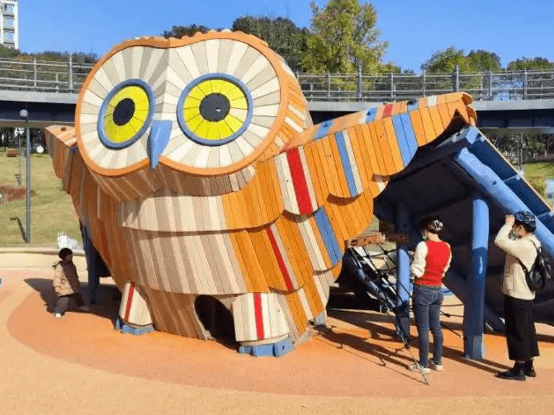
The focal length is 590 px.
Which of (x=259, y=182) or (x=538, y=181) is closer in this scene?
(x=259, y=182)

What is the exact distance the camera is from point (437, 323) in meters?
7.25

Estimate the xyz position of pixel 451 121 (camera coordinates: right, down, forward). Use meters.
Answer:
(2.14, -1.06, 7.46)

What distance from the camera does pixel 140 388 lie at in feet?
21.6

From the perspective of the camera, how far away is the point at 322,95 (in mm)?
34316

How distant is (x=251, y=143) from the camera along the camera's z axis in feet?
24.6

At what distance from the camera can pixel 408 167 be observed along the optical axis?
339 inches

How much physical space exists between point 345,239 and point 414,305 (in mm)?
1216

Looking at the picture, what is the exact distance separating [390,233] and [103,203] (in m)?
4.22

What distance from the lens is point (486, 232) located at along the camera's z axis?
801cm

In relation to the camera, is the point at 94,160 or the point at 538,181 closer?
the point at 94,160

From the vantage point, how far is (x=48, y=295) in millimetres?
11646

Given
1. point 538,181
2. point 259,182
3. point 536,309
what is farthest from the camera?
point 538,181

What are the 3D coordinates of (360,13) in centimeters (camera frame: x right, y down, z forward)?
(529, -1243, 3822)

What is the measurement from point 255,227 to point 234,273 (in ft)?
2.24

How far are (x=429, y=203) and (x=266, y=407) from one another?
15.4ft

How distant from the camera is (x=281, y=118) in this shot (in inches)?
297

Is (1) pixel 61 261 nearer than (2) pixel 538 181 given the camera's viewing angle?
Yes

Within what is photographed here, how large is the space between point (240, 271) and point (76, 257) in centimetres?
997

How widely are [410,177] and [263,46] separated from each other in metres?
3.07

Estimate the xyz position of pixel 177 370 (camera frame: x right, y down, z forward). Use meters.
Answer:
(-1.23, 2.02, 7.19)

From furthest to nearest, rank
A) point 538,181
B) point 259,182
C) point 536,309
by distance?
point 538,181 > point 536,309 > point 259,182

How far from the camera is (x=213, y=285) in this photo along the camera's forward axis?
7773mm
